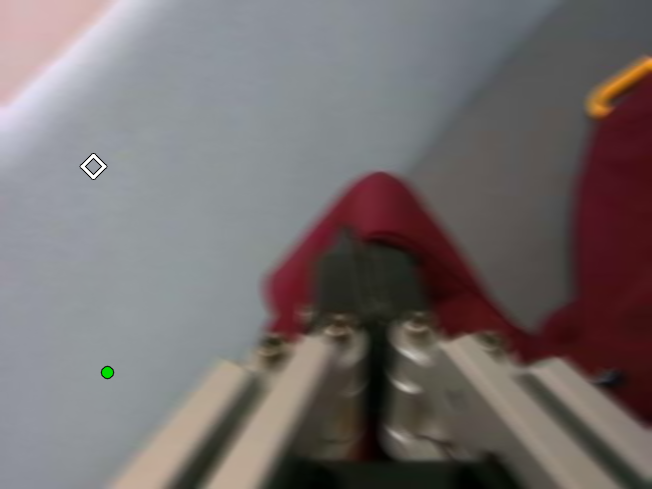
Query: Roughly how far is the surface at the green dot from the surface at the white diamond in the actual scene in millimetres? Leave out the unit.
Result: 199
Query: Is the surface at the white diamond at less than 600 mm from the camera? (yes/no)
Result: yes
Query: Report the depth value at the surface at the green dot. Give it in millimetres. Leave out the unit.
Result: 424
